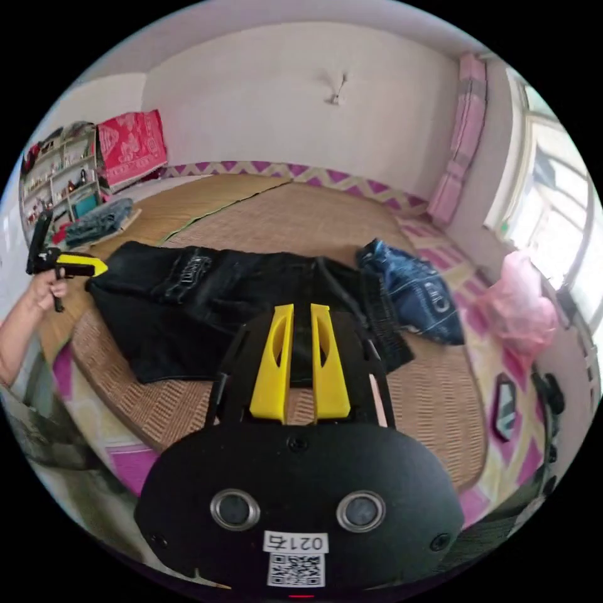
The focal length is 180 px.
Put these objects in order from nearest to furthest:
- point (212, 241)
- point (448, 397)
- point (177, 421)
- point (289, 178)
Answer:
point (177, 421)
point (448, 397)
point (212, 241)
point (289, 178)

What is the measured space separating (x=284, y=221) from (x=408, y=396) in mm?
1082

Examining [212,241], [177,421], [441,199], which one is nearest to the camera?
[177,421]

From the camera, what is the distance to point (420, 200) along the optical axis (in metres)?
2.02

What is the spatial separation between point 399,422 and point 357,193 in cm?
275.7

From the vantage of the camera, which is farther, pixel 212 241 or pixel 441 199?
pixel 441 199

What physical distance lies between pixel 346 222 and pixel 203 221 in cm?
97.5

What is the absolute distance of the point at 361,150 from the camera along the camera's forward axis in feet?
5.95

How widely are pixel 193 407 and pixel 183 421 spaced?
0.137 ft

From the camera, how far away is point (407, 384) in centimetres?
44.4

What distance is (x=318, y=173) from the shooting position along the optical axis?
2.19 m

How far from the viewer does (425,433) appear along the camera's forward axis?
34.3cm

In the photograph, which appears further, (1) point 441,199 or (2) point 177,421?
(1) point 441,199

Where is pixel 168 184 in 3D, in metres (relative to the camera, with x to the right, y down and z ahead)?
(-2.059, -1.833, 1.830)

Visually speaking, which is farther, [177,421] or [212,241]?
[212,241]

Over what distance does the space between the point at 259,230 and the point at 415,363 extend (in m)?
0.94

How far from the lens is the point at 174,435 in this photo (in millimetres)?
260

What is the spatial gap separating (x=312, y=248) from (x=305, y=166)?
219.9 centimetres

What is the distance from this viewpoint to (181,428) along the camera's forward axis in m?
0.28

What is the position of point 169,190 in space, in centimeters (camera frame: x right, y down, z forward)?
(-161.8, -138.6, 150.4)

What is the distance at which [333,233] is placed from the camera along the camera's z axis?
3.313ft

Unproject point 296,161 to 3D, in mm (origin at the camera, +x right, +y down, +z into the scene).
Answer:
(-108, -2118, 2107)

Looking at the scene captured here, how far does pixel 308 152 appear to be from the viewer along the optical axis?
199.3 centimetres
